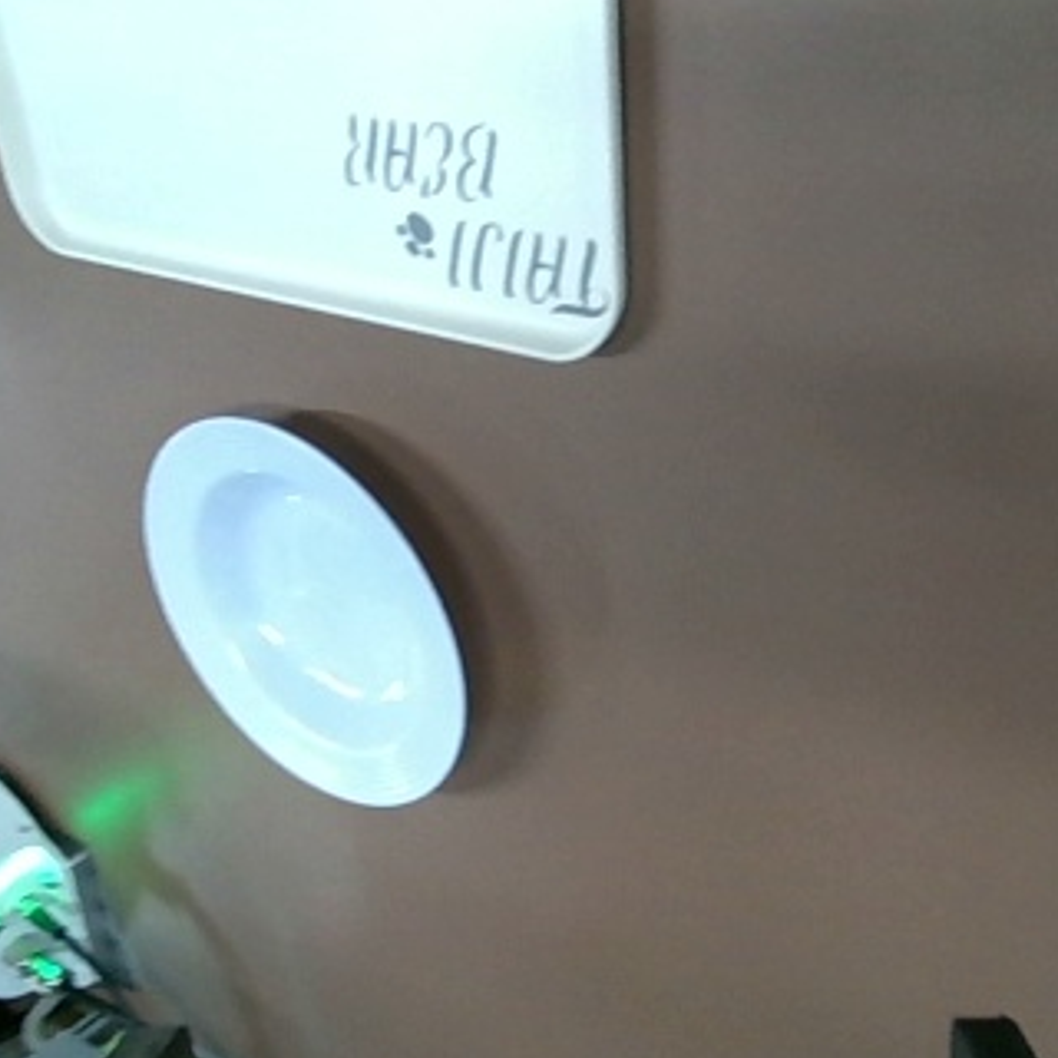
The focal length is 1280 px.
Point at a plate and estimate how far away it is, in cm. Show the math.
Position in the image: (309, 613)
Endpoints: (189, 425), (422, 798)
Span in the image = sqrt((422 - 189)^2 + (798 - 425)^2) = 440 px
Real span ≈ 21.9 cm
Distance = focal length * real span / span in the image = 1280 * 21.9 / 440 = 63.7 cm
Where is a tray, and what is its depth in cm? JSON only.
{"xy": [309, 44], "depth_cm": 51.8}
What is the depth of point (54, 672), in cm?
90.5
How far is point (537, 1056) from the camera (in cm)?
76.6
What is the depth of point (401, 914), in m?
0.78
